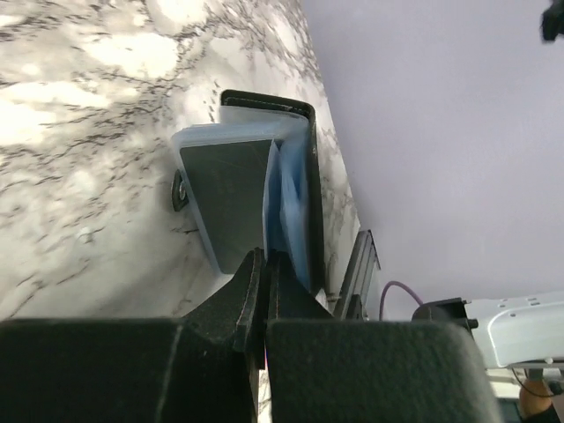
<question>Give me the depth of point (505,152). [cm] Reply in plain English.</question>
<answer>The distance from the camera to point (505,152) is 57 cm.</answer>
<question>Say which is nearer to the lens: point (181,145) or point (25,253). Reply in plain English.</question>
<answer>Looking at point (181,145) and point (25,253), what sits nearer the lens is point (25,253).</answer>
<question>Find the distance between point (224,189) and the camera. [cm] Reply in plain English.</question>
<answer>The distance from the camera to point (224,189) comes out to 18 cm.</answer>
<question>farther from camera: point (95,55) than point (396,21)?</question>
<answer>Nope</answer>
